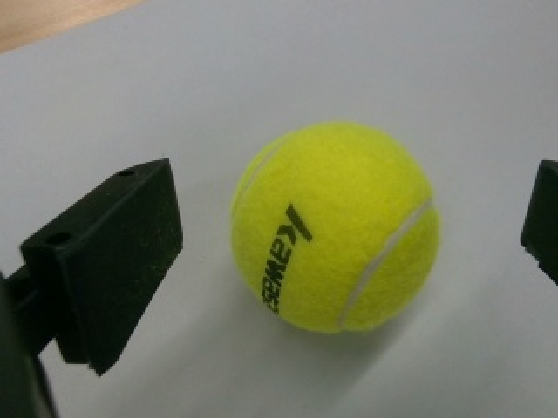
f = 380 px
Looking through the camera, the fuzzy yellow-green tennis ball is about nine centimetres away.
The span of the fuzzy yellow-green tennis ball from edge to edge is six centimetres.
